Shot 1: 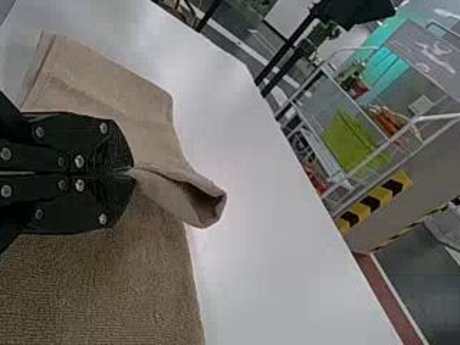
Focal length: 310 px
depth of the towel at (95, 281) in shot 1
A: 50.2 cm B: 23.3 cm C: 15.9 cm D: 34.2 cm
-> B: 23.3 cm
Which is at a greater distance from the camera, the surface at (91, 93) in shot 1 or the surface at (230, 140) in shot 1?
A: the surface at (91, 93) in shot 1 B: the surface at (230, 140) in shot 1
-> B: the surface at (230, 140) in shot 1
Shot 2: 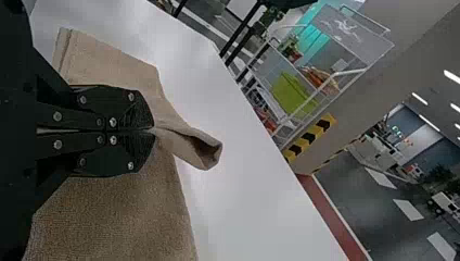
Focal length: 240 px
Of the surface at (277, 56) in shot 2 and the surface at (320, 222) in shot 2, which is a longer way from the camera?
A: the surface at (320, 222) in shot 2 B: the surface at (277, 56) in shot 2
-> B: the surface at (277, 56) in shot 2
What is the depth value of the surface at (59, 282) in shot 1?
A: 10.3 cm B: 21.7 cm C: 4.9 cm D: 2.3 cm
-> B: 21.7 cm
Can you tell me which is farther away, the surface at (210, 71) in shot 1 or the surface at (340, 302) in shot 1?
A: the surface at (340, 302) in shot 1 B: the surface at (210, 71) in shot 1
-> B: the surface at (210, 71) in shot 1
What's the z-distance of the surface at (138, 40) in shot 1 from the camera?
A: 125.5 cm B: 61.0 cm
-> B: 61.0 cm
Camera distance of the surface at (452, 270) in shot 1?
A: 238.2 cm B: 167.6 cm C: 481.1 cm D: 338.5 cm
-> C: 481.1 cm
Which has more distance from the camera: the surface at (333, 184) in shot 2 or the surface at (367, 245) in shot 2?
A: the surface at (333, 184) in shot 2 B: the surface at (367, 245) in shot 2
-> A: the surface at (333, 184) in shot 2
